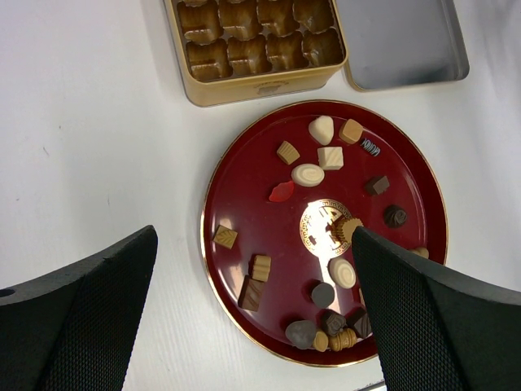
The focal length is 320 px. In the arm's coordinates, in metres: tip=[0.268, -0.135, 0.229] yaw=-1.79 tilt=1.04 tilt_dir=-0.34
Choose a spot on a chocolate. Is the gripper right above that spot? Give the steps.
Chocolate: pixel (395, 216)
Spot straight below the gripper: (217, 241)
Offset right in the picture ≈ 0.213 m
Offset up in the picture ≈ 0.031 m
Picture right, in the arm's axes = (cos(yaw), sin(yaw)) = (cos(-1.79), sin(-1.79)) = (-0.217, -0.976)
Picture up, in the arm's axes = (-sin(yaw), cos(yaw)) = (0.976, -0.217)
Move = offset right · picture right + offset up · picture up = 0.213 · (-0.217, -0.976) + 0.031 · (0.976, -0.217) = (-0.016, -0.215) m
Goal = tip + move = (0.268, -0.135) + (-0.016, -0.215) = (0.252, -0.350) m
Length of the move = √((-0.016)² + (-0.215)²) = 0.216 m
Lined up (within 0.02 m)? 0.216 ≥ 0.02, so no
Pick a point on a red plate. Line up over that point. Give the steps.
Red plate: pixel (270, 230)
Spot straight below the gripper: (217, 241)
Offset right in the picture ≈ 0.061 m
Offset up in the picture ≈ 0.014 m
Picture right, in the arm's axes = (cos(yaw), sin(yaw)) = (cos(-1.79), sin(-1.79)) = (-0.217, -0.976)
Picture up, in the arm's axes = (-sin(yaw), cos(yaw)) = (0.976, -0.217)
Move = offset right · picture right + offset up · picture up = 0.061 · (-0.217, -0.976) + 0.014 · (0.976, -0.217) = (0.000, -0.063) m
Goal = tip + move = (0.268, -0.135) + (0.000, -0.063) = (0.268, -0.198) m
Length of the move = √(0.000² + (-0.063)²) = 0.063 m
Already lined up (within 0.02 m)? 0.063 ≥ 0.02, so no
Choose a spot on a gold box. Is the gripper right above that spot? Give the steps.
Gold box: pixel (242, 49)
Spot straight below the gripper: (217, 241)
Offset right in the picture ≈ 0.022 m
Offset up in the picture ≈ 0.215 m
Picture right, in the arm's axes = (cos(yaw), sin(yaw)) = (cos(-1.79), sin(-1.79)) = (-0.217, -0.976)
Picture up, in the arm's axes = (-sin(yaw), cos(yaw)) = (0.976, -0.217)
Move = offset right · picture right + offset up · picture up = 0.022 · (-0.217, -0.976) + 0.215 · (0.976, -0.217) = (0.205, -0.068) m
Goal = tip + move = (0.268, -0.135) + (0.205, -0.068) = (0.473, -0.203) m
Length of the move = √(0.205² + (-0.068)²) = 0.216 m
Lined up (within 0.02 m)? 0.216 ≥ 0.02, so no
